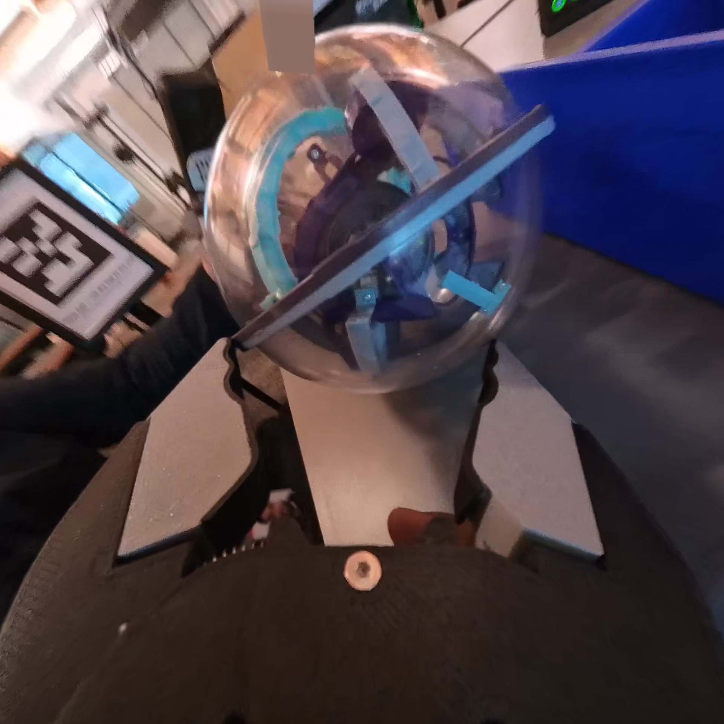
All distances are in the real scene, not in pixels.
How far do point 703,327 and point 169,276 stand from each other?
208.78 inches

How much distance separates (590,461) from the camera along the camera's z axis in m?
0.073

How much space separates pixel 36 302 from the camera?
598 millimetres

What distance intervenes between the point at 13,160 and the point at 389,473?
0.895 metres

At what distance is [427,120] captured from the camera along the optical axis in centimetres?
9.2

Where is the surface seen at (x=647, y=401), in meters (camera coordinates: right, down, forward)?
(0.120, 0.016, 0.127)

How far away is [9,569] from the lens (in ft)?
0.880

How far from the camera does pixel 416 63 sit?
9.5 centimetres

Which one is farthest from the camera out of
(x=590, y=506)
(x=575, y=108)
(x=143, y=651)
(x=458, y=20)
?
(x=458, y=20)

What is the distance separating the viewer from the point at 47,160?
4.569 m

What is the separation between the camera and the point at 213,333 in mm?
412

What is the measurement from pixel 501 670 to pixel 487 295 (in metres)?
0.090

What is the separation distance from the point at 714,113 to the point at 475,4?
1.021 m

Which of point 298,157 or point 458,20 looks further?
point 458,20

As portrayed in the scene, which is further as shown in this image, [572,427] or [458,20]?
[458,20]

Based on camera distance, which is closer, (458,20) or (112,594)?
(112,594)

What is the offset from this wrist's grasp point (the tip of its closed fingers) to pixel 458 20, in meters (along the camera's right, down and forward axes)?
(0.231, -0.804, 0.575)

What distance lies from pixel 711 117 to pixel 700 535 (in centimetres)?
12.8

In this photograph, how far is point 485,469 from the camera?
71 millimetres

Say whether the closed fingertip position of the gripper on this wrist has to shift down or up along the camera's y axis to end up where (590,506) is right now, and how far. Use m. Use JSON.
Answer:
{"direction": "down", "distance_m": 0.044}

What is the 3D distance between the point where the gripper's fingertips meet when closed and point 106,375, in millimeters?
428

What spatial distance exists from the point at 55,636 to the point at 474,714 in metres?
0.060

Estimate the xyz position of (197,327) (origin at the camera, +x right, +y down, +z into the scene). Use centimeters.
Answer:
(-22.3, -4.6, 41.1)

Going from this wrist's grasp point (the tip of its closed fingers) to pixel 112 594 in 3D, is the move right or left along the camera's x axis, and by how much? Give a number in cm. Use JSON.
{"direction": "left", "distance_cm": 4.1}

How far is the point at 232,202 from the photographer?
4.24 inches

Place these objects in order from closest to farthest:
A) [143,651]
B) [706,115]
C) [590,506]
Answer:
[143,651] < [590,506] < [706,115]

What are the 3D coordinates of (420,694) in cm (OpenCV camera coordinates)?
(0.7, 4.2, 3.8)
